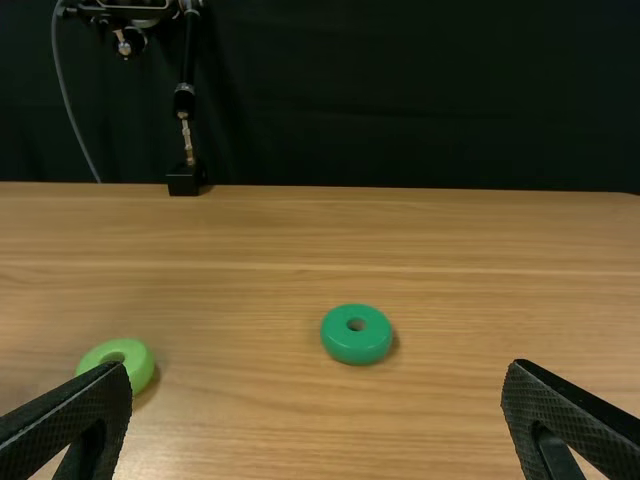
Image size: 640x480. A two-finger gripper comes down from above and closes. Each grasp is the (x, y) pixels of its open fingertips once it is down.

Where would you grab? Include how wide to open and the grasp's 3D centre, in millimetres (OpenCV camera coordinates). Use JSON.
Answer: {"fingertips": [[308, 335], [404, 344]], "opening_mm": 79, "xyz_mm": [35, 82, 322]}

